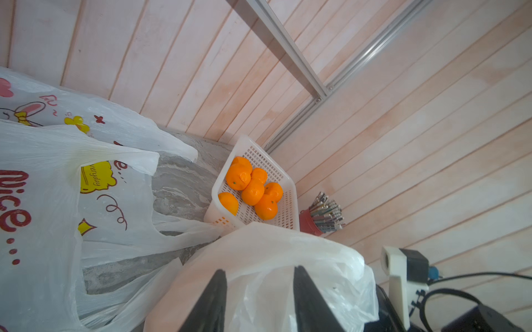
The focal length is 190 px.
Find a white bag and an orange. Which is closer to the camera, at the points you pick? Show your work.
White bag: at (80, 108), depth ≈ 34.0 cm
Orange: at (266, 205), depth ≈ 55.4 cm
Depths: 34.0 < 55.4
Closer: white bag
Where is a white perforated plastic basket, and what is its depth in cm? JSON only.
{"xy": [246, 149], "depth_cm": 62.6}
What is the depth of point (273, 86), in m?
0.637
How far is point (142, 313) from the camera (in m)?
0.265
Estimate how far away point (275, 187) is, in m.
0.617
